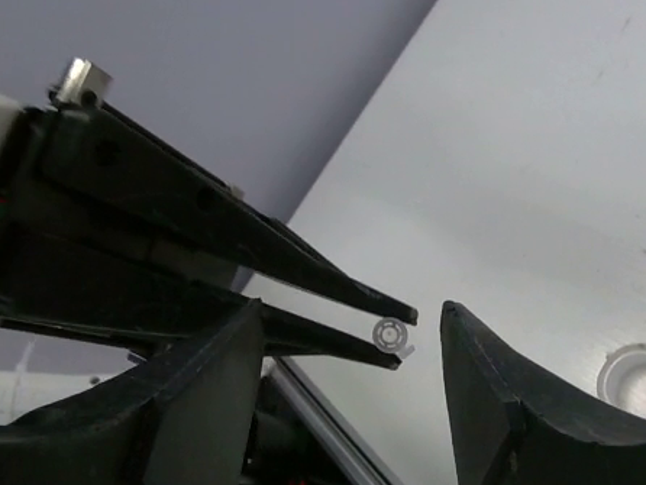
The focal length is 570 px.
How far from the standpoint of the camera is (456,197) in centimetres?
53.2

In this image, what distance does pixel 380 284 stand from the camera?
554 mm

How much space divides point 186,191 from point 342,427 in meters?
0.385

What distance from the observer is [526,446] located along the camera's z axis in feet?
0.212

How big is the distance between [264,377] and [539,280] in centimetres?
31.3

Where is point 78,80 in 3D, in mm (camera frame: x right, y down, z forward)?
(-70, -47, 169)

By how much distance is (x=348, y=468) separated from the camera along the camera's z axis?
463 millimetres

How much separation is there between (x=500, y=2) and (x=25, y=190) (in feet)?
1.990

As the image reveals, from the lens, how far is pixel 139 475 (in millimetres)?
75

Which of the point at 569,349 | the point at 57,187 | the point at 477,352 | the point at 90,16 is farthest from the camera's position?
the point at 90,16

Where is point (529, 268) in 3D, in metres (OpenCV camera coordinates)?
(0.163, 0.021, 0.436)

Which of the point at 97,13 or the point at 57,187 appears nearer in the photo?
the point at 57,187

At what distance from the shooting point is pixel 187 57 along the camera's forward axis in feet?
2.149

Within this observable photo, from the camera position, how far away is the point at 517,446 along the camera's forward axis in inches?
2.69

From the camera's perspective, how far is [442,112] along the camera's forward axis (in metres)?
0.611

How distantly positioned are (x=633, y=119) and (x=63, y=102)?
416 mm

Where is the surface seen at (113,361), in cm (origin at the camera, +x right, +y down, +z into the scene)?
(-25.7, 14.7, 72.3)

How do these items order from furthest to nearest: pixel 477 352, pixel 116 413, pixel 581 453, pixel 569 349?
1. pixel 569 349
2. pixel 477 352
3. pixel 116 413
4. pixel 581 453

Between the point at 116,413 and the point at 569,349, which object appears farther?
the point at 569,349

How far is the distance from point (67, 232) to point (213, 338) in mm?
69

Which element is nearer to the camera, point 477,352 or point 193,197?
point 477,352

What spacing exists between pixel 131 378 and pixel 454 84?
58.5 centimetres

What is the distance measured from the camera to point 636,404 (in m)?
0.331
